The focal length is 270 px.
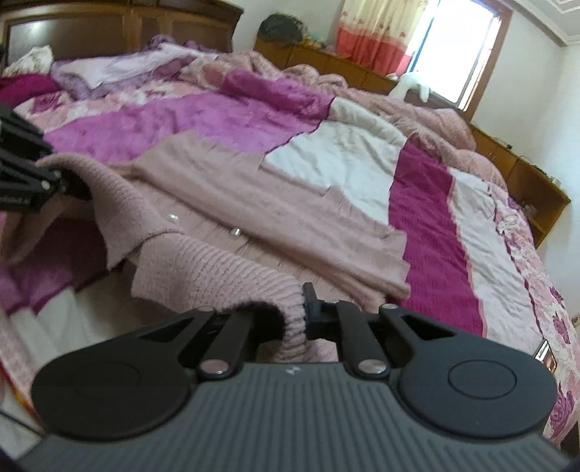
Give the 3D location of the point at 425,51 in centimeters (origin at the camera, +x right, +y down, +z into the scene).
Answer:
(138.9, -182.3, 217.1)

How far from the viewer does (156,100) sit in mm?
641

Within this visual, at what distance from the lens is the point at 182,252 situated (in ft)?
0.428

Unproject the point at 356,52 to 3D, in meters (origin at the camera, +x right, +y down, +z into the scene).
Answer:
(0.625, -1.717, 2.246)

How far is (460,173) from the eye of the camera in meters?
0.815

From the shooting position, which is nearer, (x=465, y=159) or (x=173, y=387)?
(x=173, y=387)

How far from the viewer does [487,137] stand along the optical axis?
1.912 metres

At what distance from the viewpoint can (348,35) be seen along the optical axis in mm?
2175

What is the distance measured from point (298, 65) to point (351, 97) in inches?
16.25

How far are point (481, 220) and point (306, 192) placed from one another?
0.546 meters

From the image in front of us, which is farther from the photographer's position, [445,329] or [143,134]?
[143,134]

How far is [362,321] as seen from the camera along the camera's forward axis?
0.265 ft

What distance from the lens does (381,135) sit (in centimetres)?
80.4

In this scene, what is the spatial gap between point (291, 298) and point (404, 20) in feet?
9.408

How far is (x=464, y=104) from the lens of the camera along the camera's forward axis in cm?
223.9

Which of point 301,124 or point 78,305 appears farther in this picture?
point 301,124

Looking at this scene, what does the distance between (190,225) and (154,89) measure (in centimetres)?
70.3

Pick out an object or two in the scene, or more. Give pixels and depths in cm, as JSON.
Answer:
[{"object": "cardigan", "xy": [275, 214], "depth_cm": 34.4}, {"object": "wooden headboard", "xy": [120, 25], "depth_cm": 83.7}]
